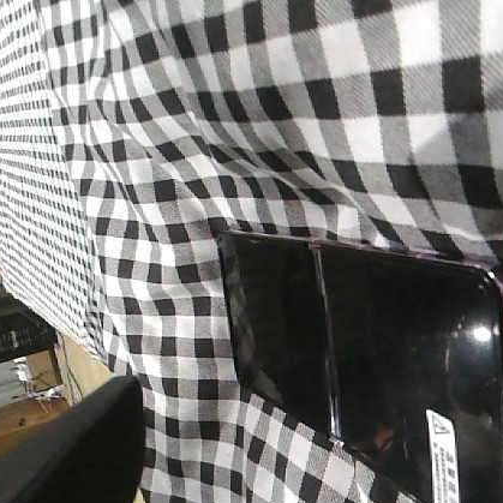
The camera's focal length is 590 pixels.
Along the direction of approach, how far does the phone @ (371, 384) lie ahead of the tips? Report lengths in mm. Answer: Around 51 mm
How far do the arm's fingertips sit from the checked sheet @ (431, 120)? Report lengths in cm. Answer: Around 6.1 cm
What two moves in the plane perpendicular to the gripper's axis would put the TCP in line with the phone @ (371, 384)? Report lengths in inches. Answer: Right 0.4 in, down 1.0 in
